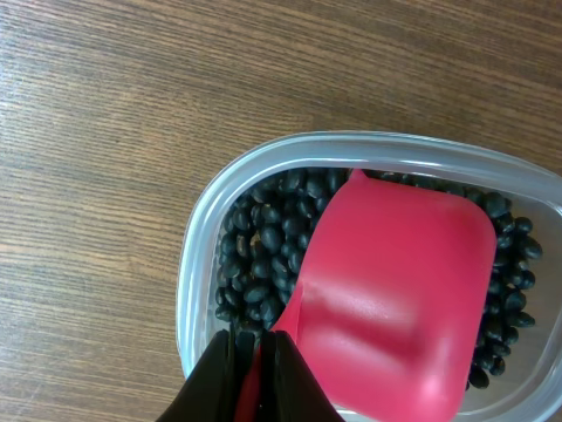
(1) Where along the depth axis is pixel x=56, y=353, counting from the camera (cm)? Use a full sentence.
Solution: In this image, the depth of pixel x=56, y=353 is roughly 20.3 centimetres.
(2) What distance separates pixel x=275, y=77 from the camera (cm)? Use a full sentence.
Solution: In camera coordinates, pixel x=275, y=77 has a depth of 18.3 centimetres.
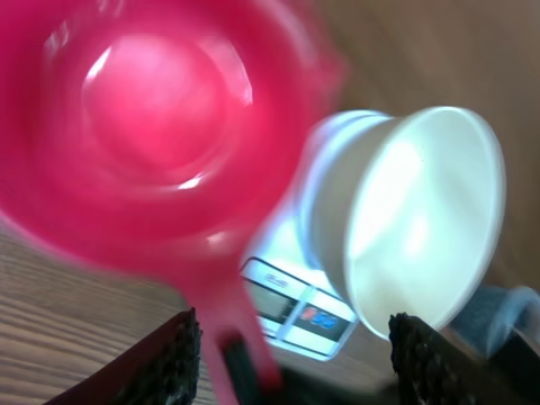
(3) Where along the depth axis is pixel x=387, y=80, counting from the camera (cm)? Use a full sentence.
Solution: In this image, the depth of pixel x=387, y=80 is roughly 32.9 centimetres.
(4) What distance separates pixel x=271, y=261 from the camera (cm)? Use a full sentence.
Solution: In camera coordinates, pixel x=271, y=261 has a depth of 27.9 centimetres.
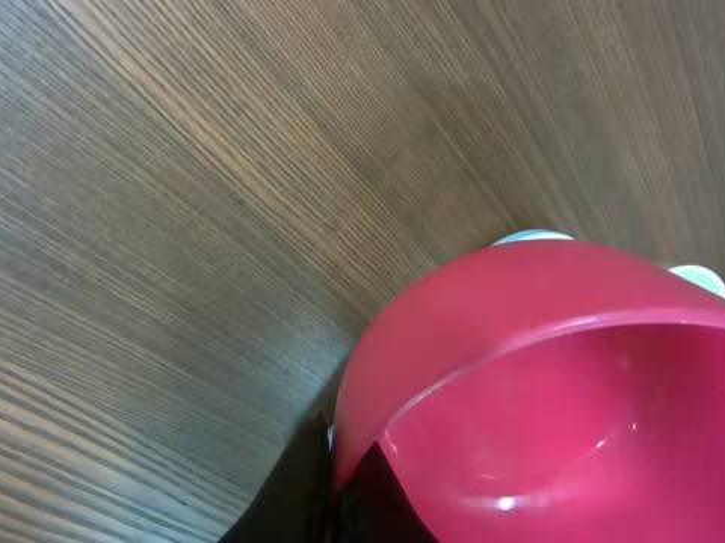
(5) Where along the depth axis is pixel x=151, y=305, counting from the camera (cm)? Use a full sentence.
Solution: In this image, the depth of pixel x=151, y=305 is roughly 21.8 centimetres.
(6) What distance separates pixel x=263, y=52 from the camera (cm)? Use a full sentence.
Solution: In camera coordinates, pixel x=263, y=52 has a depth of 21.1 centimetres.
